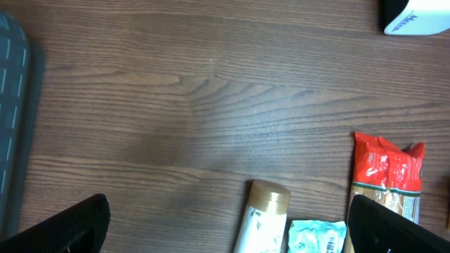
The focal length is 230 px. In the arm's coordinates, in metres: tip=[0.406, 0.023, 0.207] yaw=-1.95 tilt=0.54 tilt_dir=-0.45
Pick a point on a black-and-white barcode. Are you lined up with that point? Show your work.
Black-and-white barcode: pixel (332, 239)
Spot straight below the gripper: (217, 165)
Gap right in the image ≈ 0.145 m
Gap up in the image ≈ -0.090 m
Image right, in the arm's axes = (cos(yaw), sin(yaw)) = (cos(-1.95), sin(-1.95)) = (-0.370, -0.929)
Image up, in the arm's axes = (-sin(yaw), cos(yaw)) = (0.929, -0.370)
Move = gap right × image right + gap up × image up = 0.145 × (-0.370, -0.929) + (-0.090) × (0.929, -0.370) = (-0.137, -0.101) m
Goal = tip + move = (0.406, 0.023) + (-0.137, -0.101) = (0.269, -0.078) m
Length of the move = √((-0.137)² + (-0.101)²) = 0.170 m
Lined up (within 0.02 m)? 0.170 ≥ 0.02, so no
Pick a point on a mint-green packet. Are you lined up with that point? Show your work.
Mint-green packet: pixel (316, 235)
Spot straight below the gripper: (217, 165)
Gap right in the image ≈ 0.125 m
Gap up in the image ≈ -0.084 m
Image right, in the arm's axes = (cos(yaw), sin(yaw)) = (cos(-1.95), sin(-1.95)) = (-0.370, -0.929)
Image up, in the arm's axes = (-sin(yaw), cos(yaw)) = (0.929, -0.370)
Move = gap right × image right + gap up × image up = 0.125 × (-0.370, -0.929) + (-0.084) × (0.929, -0.370) = (-0.124, -0.085) m
Goal = tip + move = (0.406, 0.023) + (-0.124, -0.085) = (0.282, -0.062) m
Length of the move = √((-0.124)² + (-0.085)²) = 0.150 m
Lined up (within 0.02 m)? 0.150 ≥ 0.02, so no
